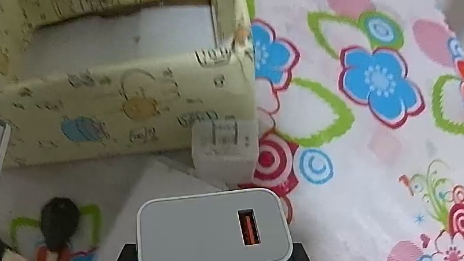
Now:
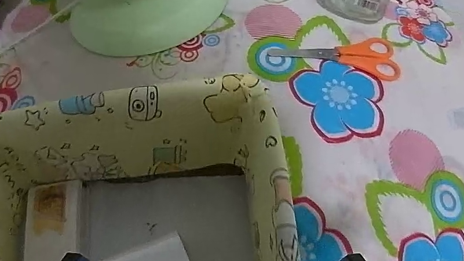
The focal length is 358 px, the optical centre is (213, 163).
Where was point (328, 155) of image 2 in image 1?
out of view
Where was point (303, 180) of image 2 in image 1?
[255, 8]
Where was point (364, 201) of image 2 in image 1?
[306, 23]
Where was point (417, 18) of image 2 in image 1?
out of view
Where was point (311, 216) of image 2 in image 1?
[263, 31]
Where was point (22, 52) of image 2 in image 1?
out of view
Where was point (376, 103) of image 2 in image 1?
out of view
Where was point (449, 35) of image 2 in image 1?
out of view
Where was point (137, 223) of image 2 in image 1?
[124, 37]
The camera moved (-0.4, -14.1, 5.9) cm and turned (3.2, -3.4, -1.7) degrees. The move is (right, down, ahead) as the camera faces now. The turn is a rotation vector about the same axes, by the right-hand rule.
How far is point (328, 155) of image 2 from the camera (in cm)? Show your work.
In image 1: out of view, so can't triangulate
Depth by eye ≈ 27.2 cm
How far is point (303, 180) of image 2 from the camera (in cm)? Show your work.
In image 1: (255, 8)
Lens distortion: too large to triangulate
Depth by eye ≈ 26.4 cm
